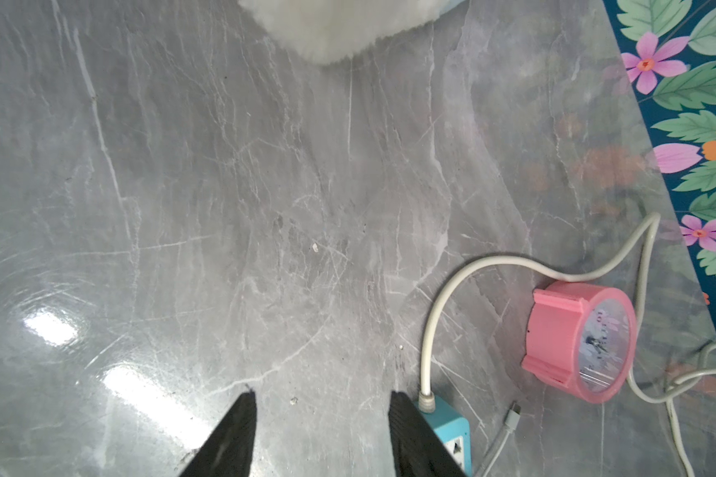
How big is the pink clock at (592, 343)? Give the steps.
Physical size ≈ 10.8 cm
Edge pixels: (527, 333), (634, 350)
Size in pixels = √((634 - 527)² + (350 - 333)²) = 108 px
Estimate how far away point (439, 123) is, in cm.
23.0
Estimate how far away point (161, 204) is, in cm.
16.2
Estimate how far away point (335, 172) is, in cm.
19.9
